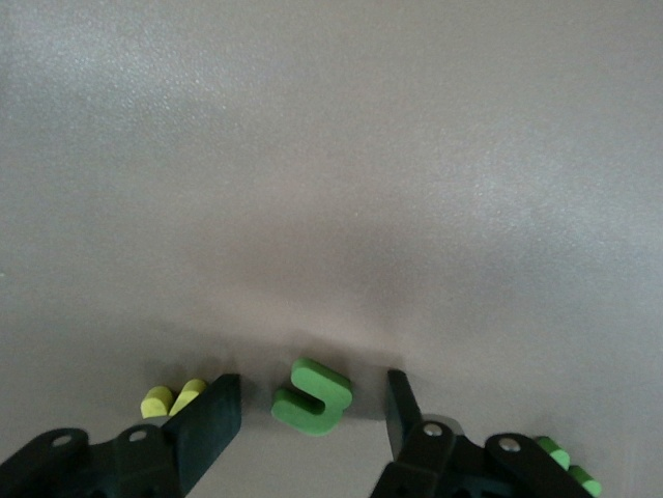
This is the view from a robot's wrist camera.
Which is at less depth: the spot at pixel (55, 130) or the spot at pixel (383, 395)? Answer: spot at pixel (55, 130)
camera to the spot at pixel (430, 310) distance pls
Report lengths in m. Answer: 0.147
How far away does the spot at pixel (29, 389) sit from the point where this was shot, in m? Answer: 0.143
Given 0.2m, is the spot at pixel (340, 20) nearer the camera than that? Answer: Yes.
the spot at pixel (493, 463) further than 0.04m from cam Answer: Yes.
